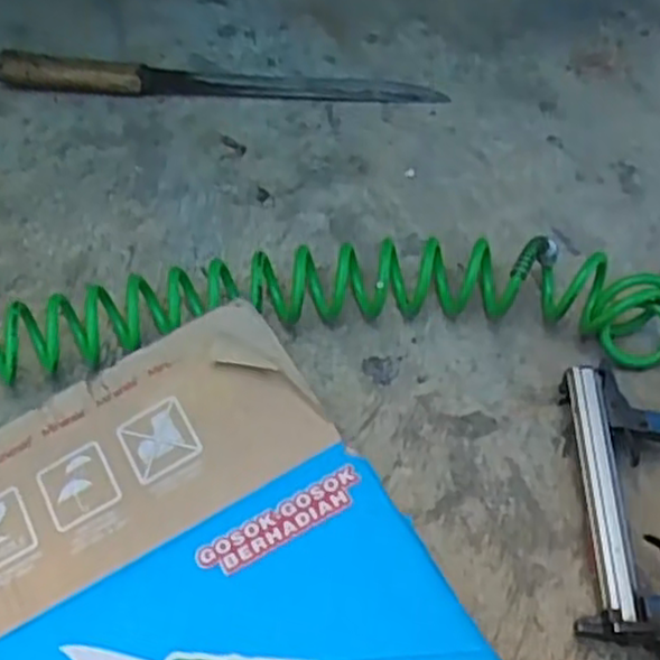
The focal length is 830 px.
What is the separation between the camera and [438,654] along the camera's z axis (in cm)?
46.1

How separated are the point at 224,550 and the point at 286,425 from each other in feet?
0.30

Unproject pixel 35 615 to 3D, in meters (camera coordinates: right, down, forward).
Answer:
(-0.183, 0.177, 0.505)

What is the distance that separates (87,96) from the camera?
30.04 inches

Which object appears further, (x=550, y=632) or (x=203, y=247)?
(x=203, y=247)

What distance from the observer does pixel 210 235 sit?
0.69 metres

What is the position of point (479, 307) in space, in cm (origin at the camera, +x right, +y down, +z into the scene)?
(11.7, -1.8, 66.2)

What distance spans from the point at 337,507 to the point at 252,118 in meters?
0.39

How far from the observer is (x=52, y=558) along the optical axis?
0.52m

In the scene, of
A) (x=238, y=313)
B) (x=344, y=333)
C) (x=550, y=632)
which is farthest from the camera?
(x=344, y=333)

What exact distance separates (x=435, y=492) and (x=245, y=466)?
0.14m

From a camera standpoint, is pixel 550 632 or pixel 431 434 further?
pixel 431 434

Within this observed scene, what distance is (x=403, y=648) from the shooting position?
46.6cm

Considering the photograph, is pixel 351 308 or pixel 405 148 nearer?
pixel 351 308

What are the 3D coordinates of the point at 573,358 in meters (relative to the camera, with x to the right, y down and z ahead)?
(0.184, 0.021, 0.638)

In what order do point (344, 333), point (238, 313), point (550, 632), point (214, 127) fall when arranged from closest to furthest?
point (550, 632)
point (238, 313)
point (344, 333)
point (214, 127)

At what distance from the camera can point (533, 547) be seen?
0.56 m

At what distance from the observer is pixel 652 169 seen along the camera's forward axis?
75.2cm

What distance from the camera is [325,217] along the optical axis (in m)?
0.71

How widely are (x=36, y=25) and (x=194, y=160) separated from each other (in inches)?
9.33

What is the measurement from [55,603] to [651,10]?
31.67 inches

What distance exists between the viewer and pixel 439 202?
0.72 m

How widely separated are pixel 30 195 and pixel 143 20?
8.56 inches
